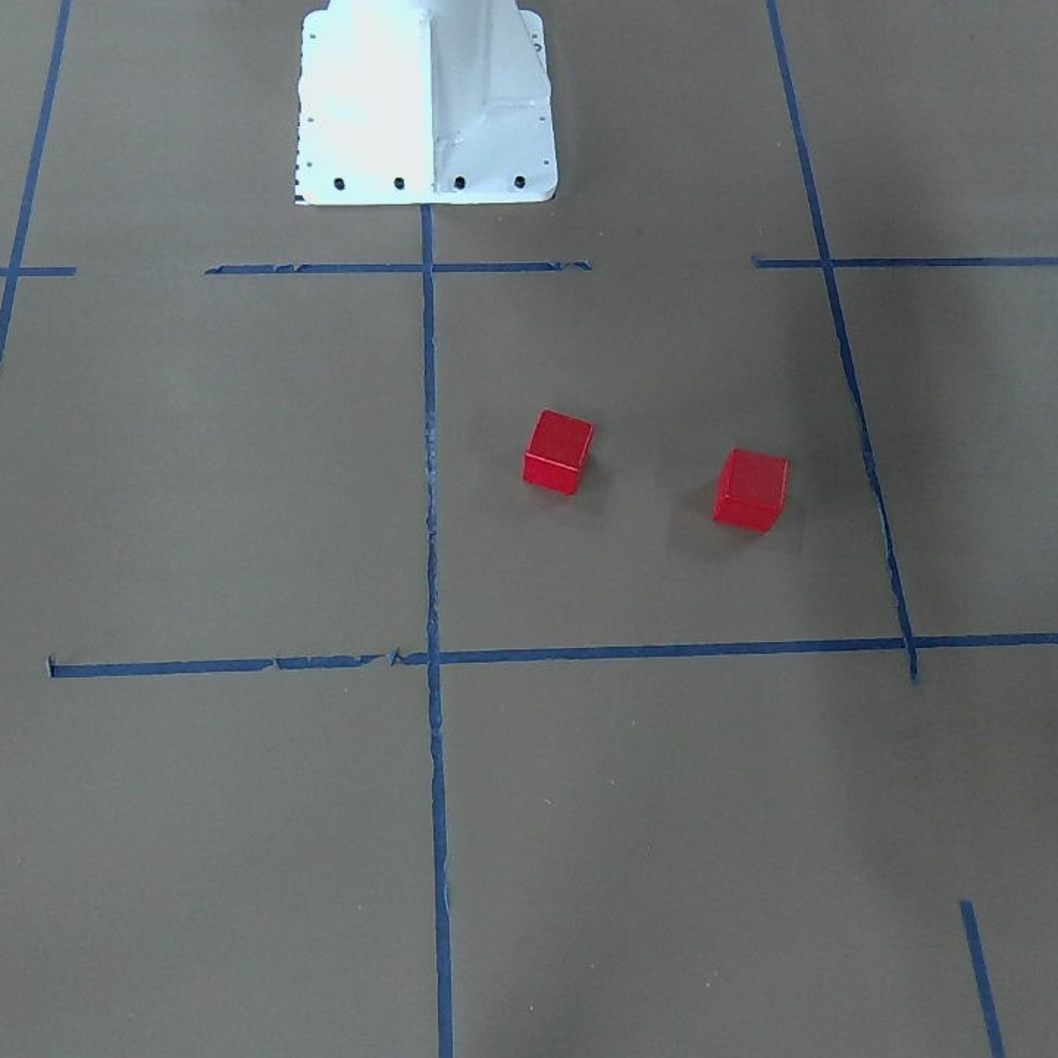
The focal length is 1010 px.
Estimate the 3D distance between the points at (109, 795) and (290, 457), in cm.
31.9
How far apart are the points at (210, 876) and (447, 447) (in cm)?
40.7
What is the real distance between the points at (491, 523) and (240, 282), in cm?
34.9
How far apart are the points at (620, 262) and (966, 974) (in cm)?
69.1
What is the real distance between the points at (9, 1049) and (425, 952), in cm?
29.4
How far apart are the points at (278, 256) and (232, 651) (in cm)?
40.7
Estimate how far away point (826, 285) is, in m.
1.012
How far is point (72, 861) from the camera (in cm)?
75.7
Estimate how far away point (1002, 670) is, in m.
0.850
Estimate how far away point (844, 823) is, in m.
0.794
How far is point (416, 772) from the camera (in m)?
0.797
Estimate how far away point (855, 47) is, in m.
1.144
